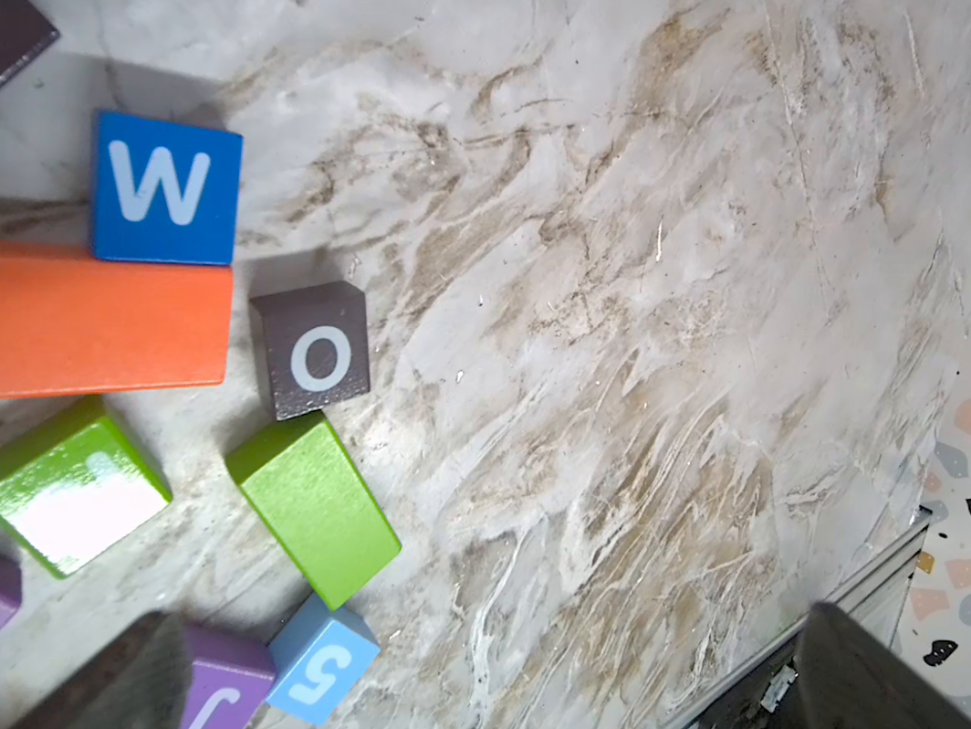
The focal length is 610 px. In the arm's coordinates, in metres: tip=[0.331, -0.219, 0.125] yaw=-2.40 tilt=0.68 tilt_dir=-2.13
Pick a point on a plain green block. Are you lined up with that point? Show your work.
Plain green block: at (294, 472)
Going straight down, the gripper lands at: (278, 401)
Gap right in the picture ≈ 0.002 m
Gap up in the picture ≈ -0.023 m
Picture right, in the arm's axes = (cos(yaw), sin(yaw)) = (cos(-2.40), sin(-2.40)) = (-0.737, -0.675)
Picture up, in the arm's axes = (-sin(yaw), cos(yaw)) = (0.675, -0.737)
Move = gap right × picture right + gap up × picture up = 0.002 × (-0.737, -0.675) + (-0.023) × (0.675, -0.737) = (-0.017, 0.016) m
Goal = tip + move = (0.331, -0.219) + (-0.017, 0.016) = (0.314, -0.203) m
Distance to move = √((-0.017)² + 0.016²) = 0.023 m
Lined up (within 0.02 m)? 0.023 ≥ 0.02, so no
